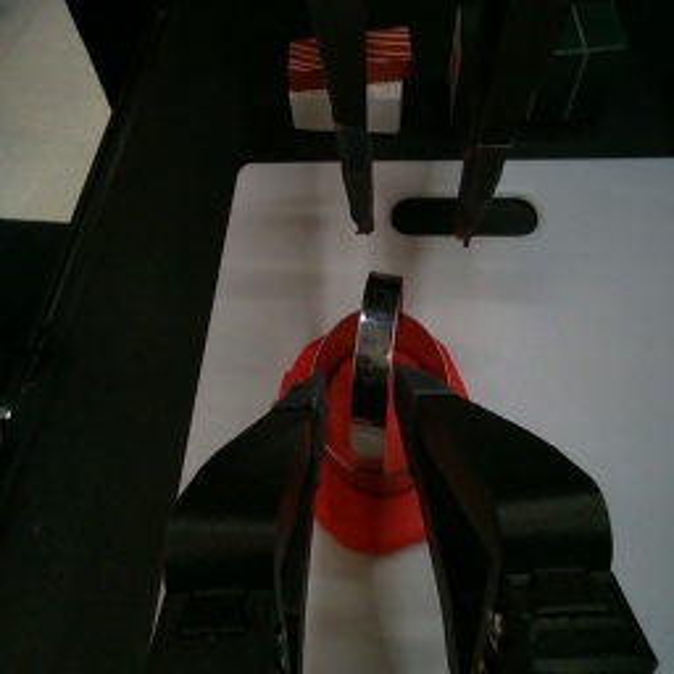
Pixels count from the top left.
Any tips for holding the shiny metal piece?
Grip it gently but firmly on its flat sides so it doesn't slip or bend.
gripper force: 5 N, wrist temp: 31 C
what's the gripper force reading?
5 N
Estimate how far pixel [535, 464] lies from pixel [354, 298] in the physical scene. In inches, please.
6.5
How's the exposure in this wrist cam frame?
It's quite dim, with the dark areas losing most of their detail.
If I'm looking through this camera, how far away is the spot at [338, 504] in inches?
7.3
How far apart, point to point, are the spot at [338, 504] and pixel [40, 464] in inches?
6.6
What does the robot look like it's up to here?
It seems to be gripping or placing a shiny metal band at a red object on a white board.
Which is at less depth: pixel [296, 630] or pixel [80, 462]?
pixel [296, 630]
